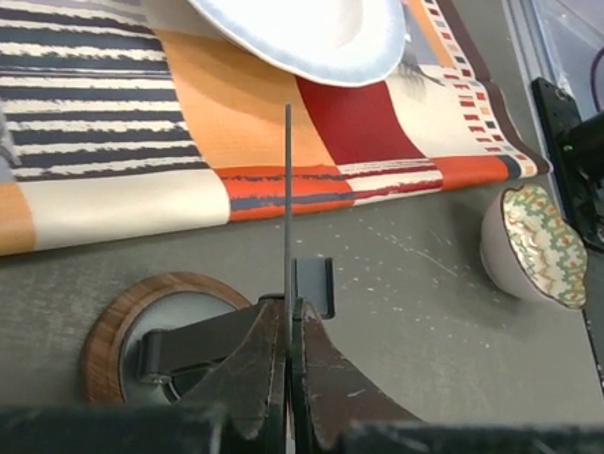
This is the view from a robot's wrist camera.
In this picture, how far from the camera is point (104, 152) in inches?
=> 9.8 inches
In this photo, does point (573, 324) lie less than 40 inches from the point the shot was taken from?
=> yes
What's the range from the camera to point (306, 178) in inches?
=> 12.1 inches
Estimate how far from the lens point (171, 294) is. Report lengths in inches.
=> 9.2 inches
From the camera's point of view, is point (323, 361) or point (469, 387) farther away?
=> point (469, 387)
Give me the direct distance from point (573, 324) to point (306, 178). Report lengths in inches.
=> 10.8 inches
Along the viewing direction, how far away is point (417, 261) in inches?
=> 14.0 inches
